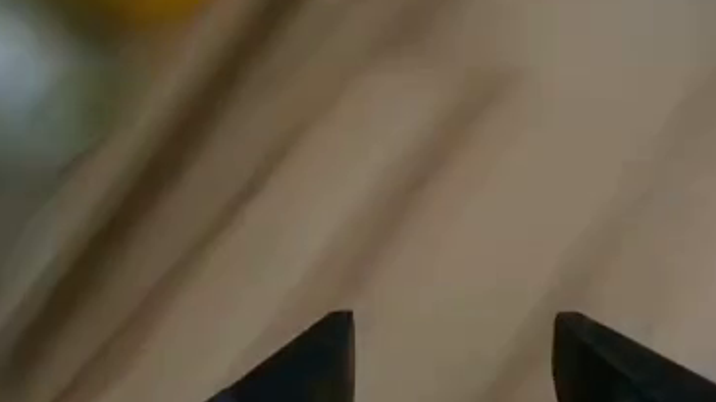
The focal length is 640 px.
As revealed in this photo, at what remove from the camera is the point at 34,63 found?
228mm

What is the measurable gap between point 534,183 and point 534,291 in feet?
0.151

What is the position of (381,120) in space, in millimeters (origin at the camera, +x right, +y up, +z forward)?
(11, 37, 295)

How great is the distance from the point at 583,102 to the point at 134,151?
7.54 inches

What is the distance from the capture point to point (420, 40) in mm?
303

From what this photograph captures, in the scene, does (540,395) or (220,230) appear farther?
(220,230)

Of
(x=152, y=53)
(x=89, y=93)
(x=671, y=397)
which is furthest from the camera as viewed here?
(x=152, y=53)

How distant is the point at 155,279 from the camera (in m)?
0.305

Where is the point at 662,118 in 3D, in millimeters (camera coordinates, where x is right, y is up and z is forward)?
(126, 34, 256)

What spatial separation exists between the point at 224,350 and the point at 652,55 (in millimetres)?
225

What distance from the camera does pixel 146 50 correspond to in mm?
286

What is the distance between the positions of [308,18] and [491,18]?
9.1cm

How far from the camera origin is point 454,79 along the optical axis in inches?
11.46

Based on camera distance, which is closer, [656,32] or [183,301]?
[656,32]

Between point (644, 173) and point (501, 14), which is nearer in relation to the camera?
point (644, 173)

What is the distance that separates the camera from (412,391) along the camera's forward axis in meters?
0.252

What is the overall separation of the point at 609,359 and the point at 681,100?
21.1 cm

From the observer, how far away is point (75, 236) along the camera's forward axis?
0.895 ft

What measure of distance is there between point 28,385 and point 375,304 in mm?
173

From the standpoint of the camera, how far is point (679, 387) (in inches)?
2.87

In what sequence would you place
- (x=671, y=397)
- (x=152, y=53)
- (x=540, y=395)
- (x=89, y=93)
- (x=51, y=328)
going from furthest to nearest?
1. (x=51, y=328)
2. (x=152, y=53)
3. (x=89, y=93)
4. (x=540, y=395)
5. (x=671, y=397)

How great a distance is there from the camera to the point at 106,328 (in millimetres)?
304

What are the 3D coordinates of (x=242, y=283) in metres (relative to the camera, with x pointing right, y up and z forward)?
(-0.052, -0.038, 0.290)
